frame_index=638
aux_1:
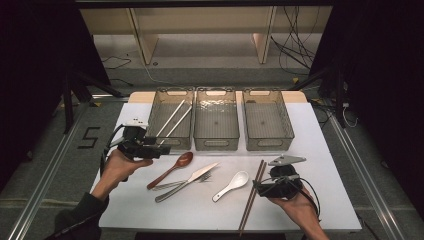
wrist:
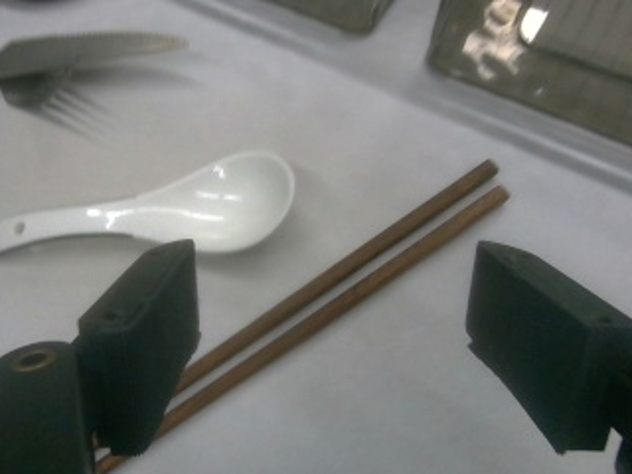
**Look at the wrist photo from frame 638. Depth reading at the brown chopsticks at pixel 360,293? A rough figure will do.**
About 17 cm

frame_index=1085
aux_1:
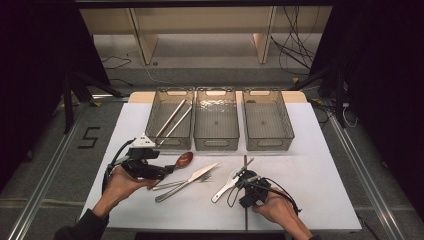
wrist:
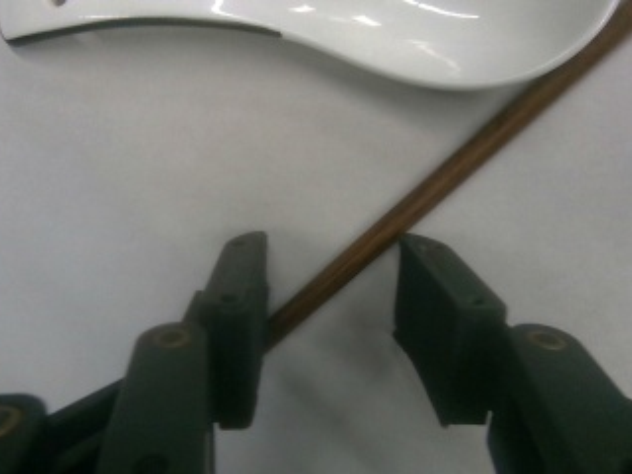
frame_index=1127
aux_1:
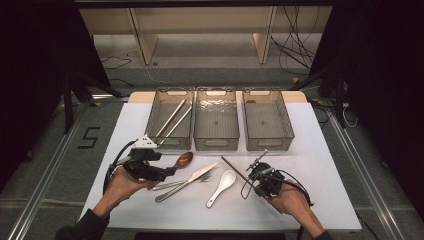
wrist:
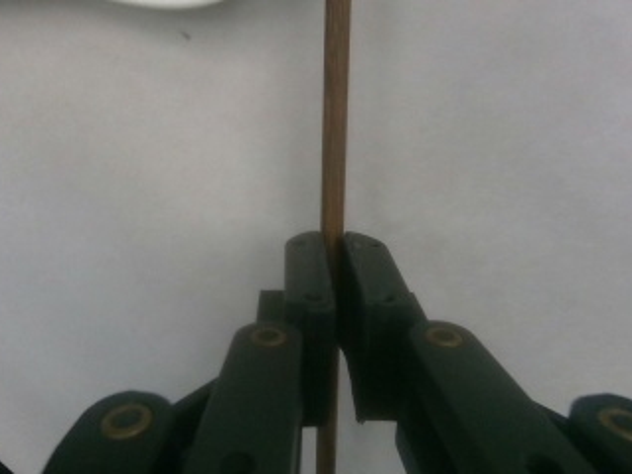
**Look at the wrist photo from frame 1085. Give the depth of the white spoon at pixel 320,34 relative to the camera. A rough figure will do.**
About 10 cm

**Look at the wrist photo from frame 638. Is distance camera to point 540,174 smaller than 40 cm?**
Yes

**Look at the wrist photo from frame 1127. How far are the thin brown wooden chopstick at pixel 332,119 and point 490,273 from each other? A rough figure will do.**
About 7 cm

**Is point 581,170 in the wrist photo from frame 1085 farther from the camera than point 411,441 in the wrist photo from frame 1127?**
Yes

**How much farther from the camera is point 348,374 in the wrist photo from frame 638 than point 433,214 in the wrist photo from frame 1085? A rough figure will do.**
5 cm

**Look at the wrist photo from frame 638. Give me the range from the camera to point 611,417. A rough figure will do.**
About 7 cm

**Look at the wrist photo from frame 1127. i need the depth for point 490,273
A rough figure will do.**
About 13 cm

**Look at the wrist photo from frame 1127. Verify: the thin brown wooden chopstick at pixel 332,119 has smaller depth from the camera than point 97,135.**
Yes

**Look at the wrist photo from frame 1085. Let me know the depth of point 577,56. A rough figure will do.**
About 11 cm

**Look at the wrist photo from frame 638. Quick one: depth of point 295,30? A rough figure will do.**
About 23 cm

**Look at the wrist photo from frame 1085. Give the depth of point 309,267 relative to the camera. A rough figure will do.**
About 11 cm

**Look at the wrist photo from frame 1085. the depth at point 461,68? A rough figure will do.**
About 10 cm

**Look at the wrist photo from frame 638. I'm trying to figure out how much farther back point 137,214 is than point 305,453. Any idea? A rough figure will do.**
About 3 cm

